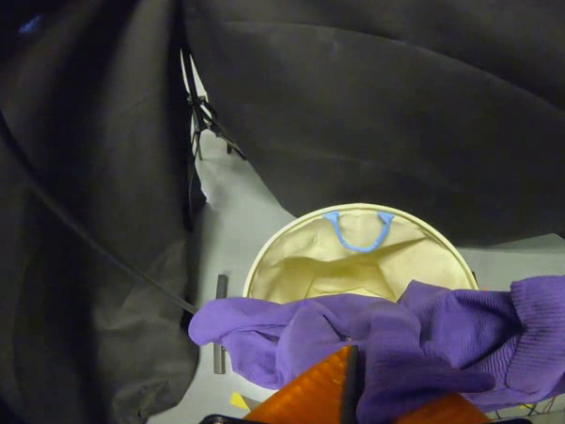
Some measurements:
pixel [368, 86] observed depth: 46 cm.
3D distance between pixel [319, 98] and pixel [526, 248]: 83 cm.
distant one of pixel [315, 86], pixel [497, 56]: Pixel [315, 86].
est. distance pixel [155, 138] to pixel [315, 86]: 32 cm.
